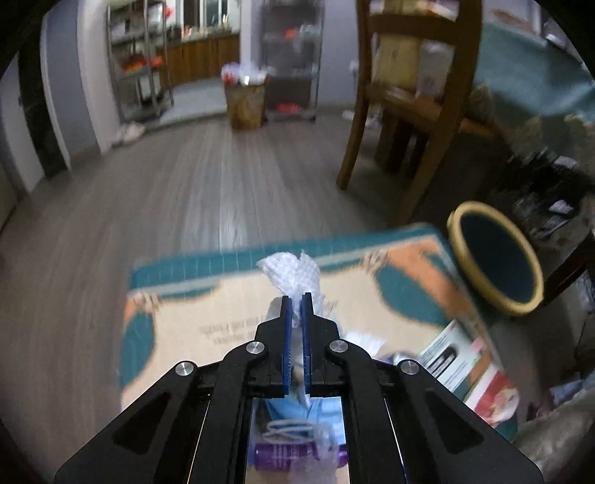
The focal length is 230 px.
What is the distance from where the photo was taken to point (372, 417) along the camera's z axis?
4.5cm

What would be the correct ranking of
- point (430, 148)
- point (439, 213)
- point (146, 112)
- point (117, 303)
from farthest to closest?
point (146, 112)
point (439, 213)
point (117, 303)
point (430, 148)

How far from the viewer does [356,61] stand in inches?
45.94

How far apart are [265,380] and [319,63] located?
4.926 feet

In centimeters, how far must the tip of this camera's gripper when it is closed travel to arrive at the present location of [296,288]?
1.2

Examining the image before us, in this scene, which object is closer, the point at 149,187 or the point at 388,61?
the point at 388,61

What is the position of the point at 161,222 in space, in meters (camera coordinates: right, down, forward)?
(-0.460, -0.079, 0.672)

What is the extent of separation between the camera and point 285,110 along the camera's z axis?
123.8 centimetres

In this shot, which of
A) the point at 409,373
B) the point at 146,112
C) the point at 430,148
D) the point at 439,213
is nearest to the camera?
the point at 409,373

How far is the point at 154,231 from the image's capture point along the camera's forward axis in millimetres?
643

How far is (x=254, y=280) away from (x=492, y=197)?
3.423ft

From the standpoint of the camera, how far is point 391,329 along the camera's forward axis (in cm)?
25.5

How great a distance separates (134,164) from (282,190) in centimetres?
88.7

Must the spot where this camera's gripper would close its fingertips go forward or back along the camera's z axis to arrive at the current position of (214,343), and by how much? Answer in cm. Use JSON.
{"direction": "forward", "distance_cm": 10.2}

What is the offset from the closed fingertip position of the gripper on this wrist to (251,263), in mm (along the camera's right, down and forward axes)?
(-62, -12, 173)

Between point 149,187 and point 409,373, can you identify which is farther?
point 149,187

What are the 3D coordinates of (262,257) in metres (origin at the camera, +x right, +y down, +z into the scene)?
(-0.049, 0.015, 0.310)

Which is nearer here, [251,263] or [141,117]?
[251,263]

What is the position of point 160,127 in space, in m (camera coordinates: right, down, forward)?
(-1.030, -0.885, 1.313)

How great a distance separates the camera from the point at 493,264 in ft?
1.349

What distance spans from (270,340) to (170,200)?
835 millimetres

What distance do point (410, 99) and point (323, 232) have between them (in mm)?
442

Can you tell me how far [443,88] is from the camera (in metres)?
0.419

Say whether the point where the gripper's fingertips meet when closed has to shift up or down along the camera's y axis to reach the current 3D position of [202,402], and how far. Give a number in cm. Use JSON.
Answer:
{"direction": "down", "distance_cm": 1.9}

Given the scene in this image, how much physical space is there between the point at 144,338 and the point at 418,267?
0.394 metres

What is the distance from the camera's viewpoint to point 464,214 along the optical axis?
37.6cm

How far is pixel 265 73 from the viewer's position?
0.991 meters
